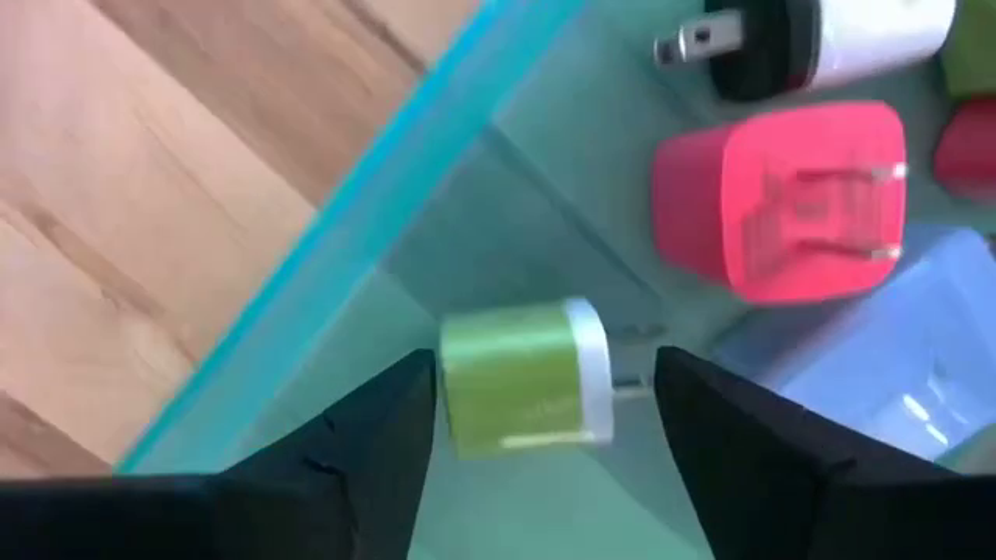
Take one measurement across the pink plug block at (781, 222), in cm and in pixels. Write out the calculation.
True size ≈ 3.4 cm
Edge pixels: (773, 113), (787, 304)
Apparent size = √((787 - 773)² + (304 - 113)²) = 192 px
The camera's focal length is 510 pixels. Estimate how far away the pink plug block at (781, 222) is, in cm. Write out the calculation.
Distance = focal length × true size / apparent size = 510 × 3.4 / 192 = 9.0 cm
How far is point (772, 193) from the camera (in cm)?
8.9
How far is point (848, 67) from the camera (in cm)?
9.6
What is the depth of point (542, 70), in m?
0.120
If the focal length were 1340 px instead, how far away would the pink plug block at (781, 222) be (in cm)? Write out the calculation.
Distance = focal length × true size / apparent size = 1340 × 3.4 / 192 = 23.7 cm
